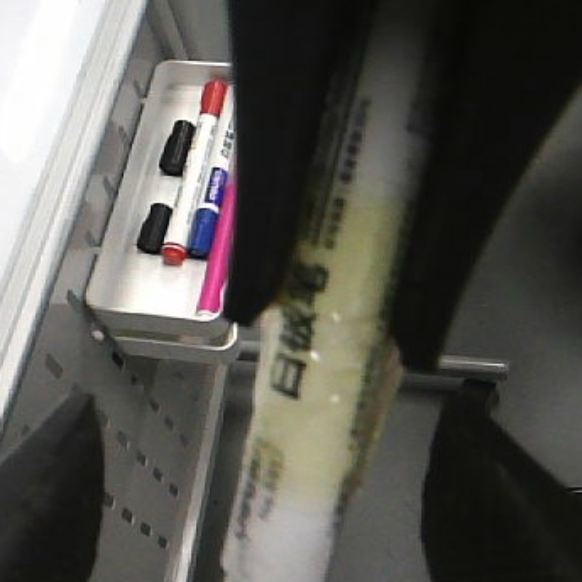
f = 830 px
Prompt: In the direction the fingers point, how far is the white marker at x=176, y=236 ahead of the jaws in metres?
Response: 0.393m

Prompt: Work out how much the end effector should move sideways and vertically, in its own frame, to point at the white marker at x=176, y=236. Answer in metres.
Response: 0.051m left, 0.123m down

